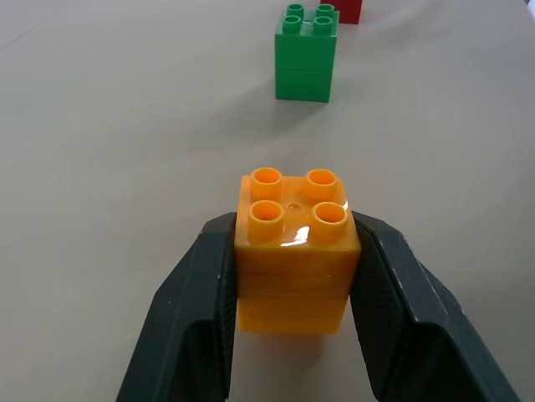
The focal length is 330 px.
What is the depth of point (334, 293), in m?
0.09
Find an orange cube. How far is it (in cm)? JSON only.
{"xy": [294, 252], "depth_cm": 7.9}
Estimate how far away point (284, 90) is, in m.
0.19
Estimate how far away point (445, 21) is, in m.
0.24
